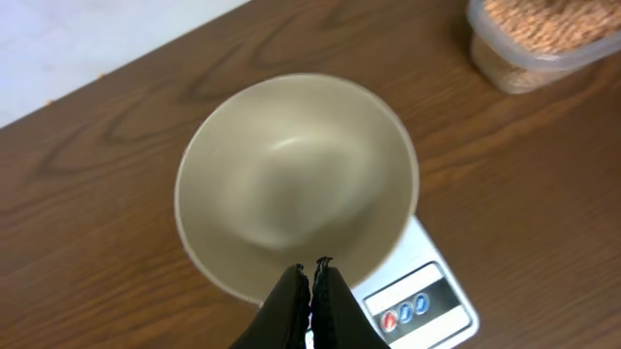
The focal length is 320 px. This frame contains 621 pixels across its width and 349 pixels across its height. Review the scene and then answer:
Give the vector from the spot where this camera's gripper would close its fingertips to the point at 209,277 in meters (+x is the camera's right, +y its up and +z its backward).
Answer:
(-0.064, -0.030, -0.100)

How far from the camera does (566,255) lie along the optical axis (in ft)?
0.859

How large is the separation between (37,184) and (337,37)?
403 millimetres

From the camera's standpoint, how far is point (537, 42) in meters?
0.273

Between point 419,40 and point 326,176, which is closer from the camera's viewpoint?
point 326,176

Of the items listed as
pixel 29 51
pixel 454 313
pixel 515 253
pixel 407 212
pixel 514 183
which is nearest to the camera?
pixel 407 212

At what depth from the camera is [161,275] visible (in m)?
0.308

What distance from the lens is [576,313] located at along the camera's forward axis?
24.6 centimetres

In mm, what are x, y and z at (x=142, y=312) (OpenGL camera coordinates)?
(-163, -132, -298)

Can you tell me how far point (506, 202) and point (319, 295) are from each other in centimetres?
26.9

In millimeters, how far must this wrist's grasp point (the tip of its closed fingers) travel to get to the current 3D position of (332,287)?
19

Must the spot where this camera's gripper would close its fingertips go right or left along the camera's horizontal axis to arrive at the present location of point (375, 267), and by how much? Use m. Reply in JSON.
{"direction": "right", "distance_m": 0.038}

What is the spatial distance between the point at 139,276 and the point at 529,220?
371 mm

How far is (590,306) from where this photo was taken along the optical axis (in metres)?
0.246

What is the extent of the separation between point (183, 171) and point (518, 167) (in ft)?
0.967

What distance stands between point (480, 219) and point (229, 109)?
9.36 inches

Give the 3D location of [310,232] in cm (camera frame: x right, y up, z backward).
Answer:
(-0.2, -4.9, -27.0)

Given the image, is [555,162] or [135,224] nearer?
[555,162]

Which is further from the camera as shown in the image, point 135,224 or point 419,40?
point 419,40

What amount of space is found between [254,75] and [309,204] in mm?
193

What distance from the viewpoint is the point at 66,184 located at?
0.367 metres

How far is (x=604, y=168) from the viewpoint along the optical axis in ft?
0.928

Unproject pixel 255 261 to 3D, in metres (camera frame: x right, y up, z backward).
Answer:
(-0.044, -0.067, -0.242)

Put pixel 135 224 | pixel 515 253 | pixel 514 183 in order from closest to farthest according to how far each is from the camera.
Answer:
pixel 515 253 → pixel 514 183 → pixel 135 224

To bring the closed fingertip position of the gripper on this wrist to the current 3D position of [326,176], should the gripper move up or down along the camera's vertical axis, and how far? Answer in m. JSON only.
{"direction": "up", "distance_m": 0.032}

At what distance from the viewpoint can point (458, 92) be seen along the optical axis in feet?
1.094

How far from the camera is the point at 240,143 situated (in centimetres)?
26.7
